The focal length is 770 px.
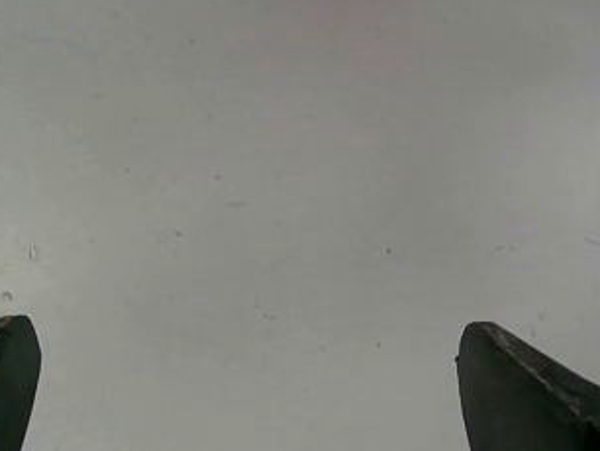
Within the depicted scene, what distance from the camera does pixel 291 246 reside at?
369 mm

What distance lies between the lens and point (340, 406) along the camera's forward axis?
0.36 metres

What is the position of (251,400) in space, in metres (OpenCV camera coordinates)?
(-0.021, 0.075, 0.327)

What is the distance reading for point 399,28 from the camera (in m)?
0.48

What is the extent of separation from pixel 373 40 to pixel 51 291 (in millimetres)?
263

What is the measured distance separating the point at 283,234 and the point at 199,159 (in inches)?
2.15

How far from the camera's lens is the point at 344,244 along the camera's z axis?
39.3cm

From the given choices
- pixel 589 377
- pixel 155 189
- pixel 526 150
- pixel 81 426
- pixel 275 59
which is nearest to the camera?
pixel 81 426

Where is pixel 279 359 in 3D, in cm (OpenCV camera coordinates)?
(-0.9, 6.0, 34.4)

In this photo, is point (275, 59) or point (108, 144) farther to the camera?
point (275, 59)

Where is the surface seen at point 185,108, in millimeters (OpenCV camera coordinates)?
(-52, -53, 352)

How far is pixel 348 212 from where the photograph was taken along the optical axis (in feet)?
1.32

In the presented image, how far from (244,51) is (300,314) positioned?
13.5 cm

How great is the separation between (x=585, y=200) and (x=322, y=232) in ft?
0.90

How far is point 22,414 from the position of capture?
0.14 m

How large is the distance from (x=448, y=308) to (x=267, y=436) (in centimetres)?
14.9

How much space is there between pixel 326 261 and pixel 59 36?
0.529ft

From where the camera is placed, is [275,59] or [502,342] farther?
[275,59]

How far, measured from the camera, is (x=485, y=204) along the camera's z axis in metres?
0.49

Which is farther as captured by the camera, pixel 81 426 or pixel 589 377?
pixel 589 377

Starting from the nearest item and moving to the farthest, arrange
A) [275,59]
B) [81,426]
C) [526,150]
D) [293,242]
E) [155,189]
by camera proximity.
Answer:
1. [81,426]
2. [155,189]
3. [293,242]
4. [275,59]
5. [526,150]

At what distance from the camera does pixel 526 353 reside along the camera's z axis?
0.397ft

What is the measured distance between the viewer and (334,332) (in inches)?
14.58
